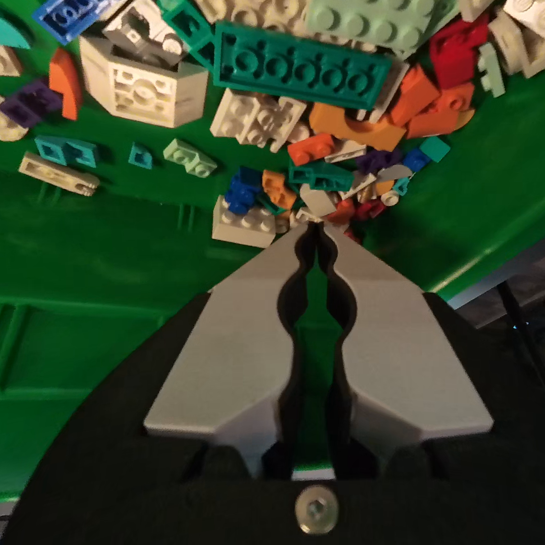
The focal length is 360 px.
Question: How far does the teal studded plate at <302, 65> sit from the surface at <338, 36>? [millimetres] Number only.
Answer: 12

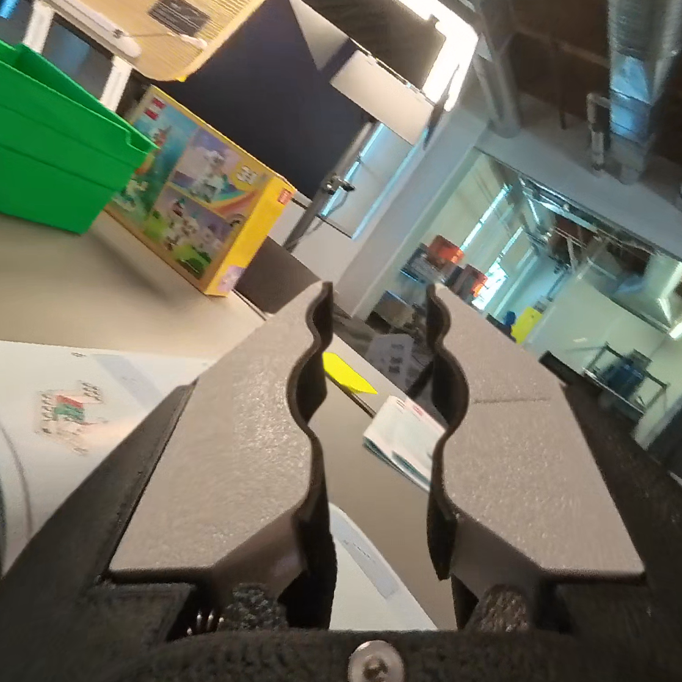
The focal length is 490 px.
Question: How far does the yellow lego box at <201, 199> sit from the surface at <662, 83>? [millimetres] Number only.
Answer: 3657

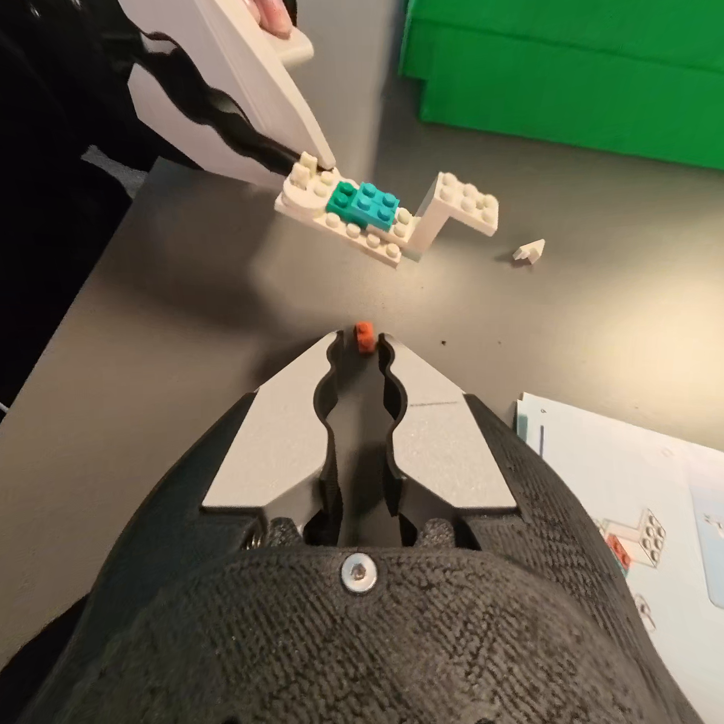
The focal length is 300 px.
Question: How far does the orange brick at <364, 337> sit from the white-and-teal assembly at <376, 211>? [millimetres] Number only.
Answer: 60

